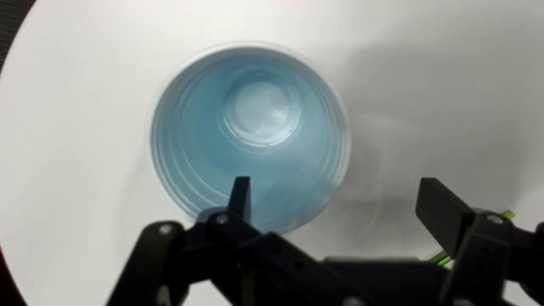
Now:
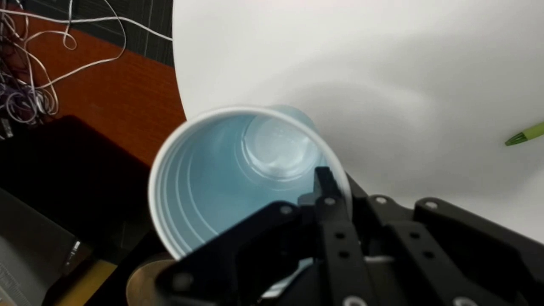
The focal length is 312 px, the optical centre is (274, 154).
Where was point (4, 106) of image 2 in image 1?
out of view
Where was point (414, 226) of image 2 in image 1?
on the gripper
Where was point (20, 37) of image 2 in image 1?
out of view
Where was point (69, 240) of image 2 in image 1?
out of view
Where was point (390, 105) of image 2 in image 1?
hidden
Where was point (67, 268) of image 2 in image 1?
out of view
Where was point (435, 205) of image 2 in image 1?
on the gripper
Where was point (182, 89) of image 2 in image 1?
[25, 293]
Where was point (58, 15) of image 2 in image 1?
out of view
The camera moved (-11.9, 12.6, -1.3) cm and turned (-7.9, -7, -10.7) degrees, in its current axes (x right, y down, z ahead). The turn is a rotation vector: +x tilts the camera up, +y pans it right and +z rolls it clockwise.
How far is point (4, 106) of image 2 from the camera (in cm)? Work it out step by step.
Match in image 1: out of view, so can't triangulate
Depth by eye ≈ 135.2 cm
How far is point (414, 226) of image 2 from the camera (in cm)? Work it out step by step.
Match in image 1: it moves with the camera, so can't triangulate
Depth by eye ≈ 10.2 cm
